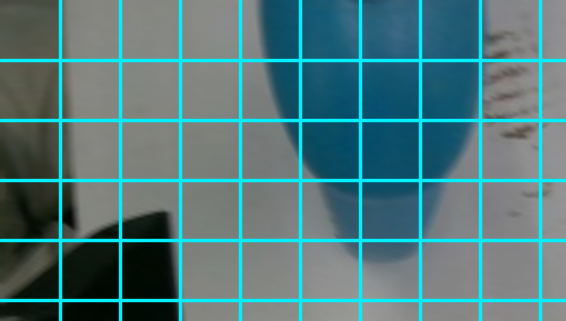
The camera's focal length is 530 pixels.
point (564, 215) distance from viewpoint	24.8 centimetres
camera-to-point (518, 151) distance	26.2 centimetres
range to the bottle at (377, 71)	11.0 centimetres
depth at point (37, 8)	52.8 centimetres
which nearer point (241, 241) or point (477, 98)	Point (477, 98)
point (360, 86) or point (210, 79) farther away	Point (210, 79)
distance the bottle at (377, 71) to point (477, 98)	2.7 centimetres
